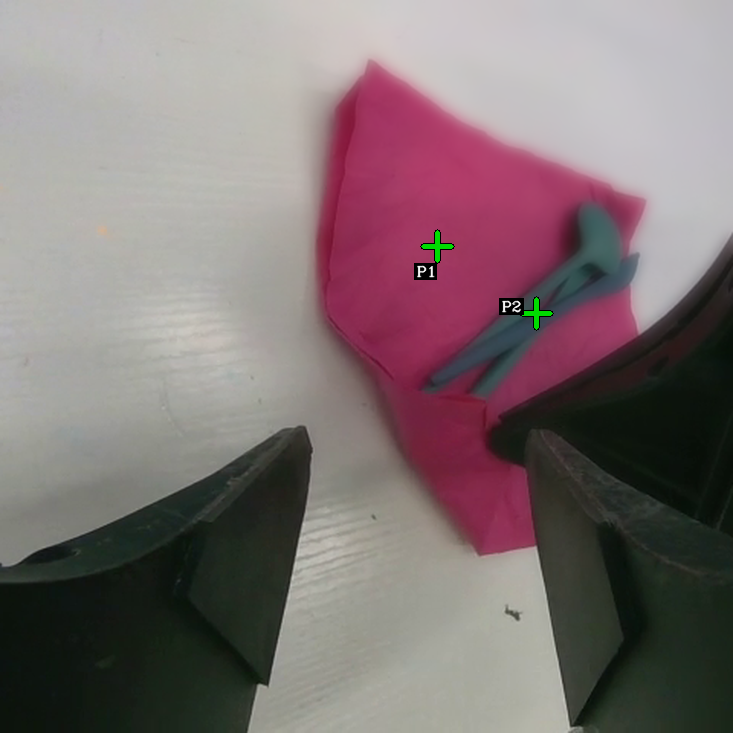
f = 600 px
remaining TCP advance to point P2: 5.2 inches.
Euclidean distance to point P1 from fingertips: 5.4 inches.
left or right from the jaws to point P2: Right.
